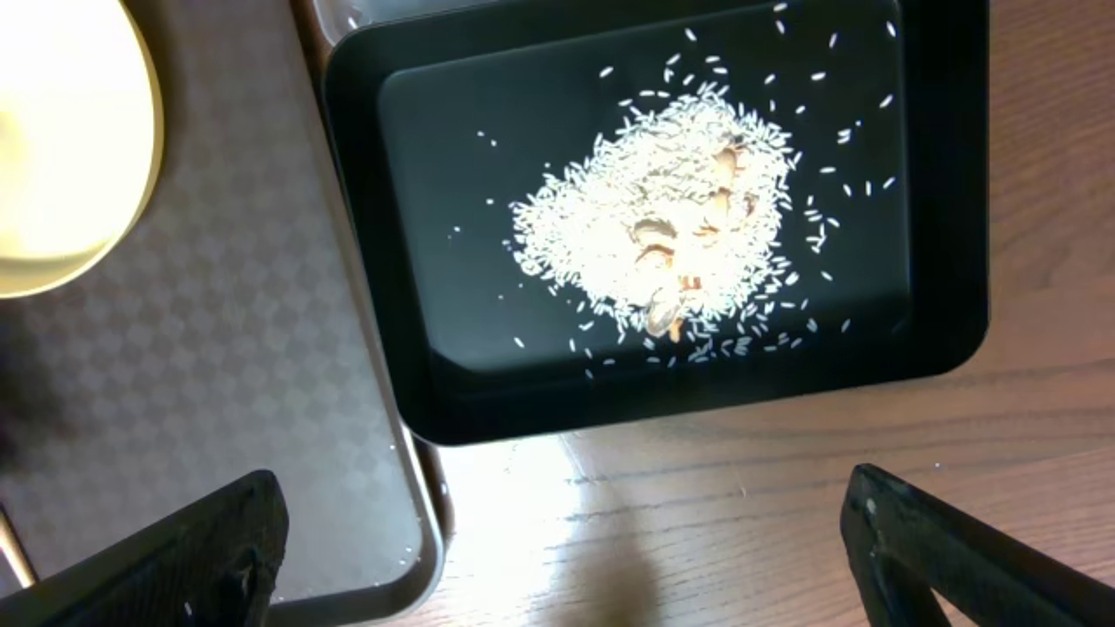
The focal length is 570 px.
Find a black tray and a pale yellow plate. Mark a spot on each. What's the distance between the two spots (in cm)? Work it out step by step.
Black tray: at (490, 68), depth ~ 26.8 cm
Pale yellow plate: at (79, 84), depth ~ 27.1 cm
Difference in the image plane ~ 20.0 cm
Depth difference = 27.1 - 26.8 = 0.3 cm
Total distance = sqrt(difference in the image plane**2 + depth difference**2) = sqrt(20.0**2 + 0.3**2) = 20.0 cm
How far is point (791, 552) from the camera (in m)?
0.326
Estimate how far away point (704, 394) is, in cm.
28.8
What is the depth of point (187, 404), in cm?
30.8
